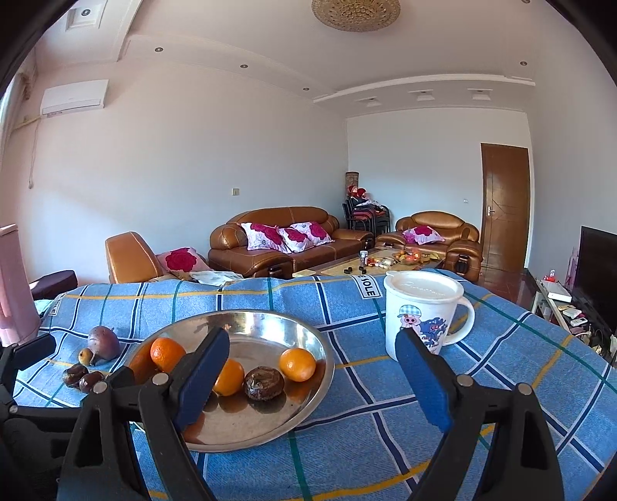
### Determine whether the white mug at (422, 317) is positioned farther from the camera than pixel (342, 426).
yes

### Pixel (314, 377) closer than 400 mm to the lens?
yes

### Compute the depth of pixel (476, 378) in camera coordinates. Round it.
20 cm

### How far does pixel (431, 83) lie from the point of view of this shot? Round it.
233 cm

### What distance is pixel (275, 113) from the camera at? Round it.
297 cm

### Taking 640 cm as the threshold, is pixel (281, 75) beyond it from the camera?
no

